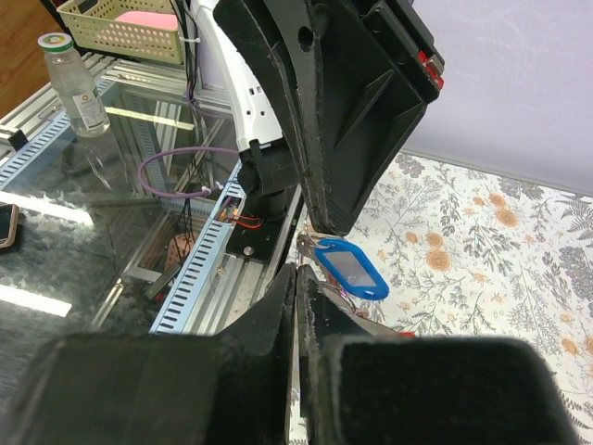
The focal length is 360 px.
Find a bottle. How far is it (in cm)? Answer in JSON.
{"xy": [72, 82], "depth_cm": 58.8}
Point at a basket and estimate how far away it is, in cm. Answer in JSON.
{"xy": [95, 30], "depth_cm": 82.9}
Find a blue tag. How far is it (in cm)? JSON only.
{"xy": [345, 260], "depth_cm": 16.1}
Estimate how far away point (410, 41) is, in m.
0.166
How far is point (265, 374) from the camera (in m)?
0.046
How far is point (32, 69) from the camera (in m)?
1.771
